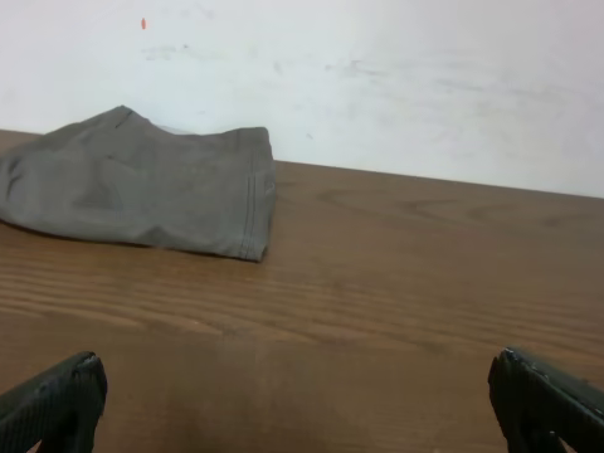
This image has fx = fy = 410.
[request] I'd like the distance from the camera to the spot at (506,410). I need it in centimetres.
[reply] 8.7 centimetres
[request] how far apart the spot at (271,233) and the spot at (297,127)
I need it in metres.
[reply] 0.203 metres
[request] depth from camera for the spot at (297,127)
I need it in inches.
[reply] 22.9 inches
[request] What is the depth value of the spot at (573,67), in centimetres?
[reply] 53.6 centimetres
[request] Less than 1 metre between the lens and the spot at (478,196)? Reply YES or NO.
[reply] YES
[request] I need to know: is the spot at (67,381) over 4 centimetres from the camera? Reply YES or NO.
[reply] YES
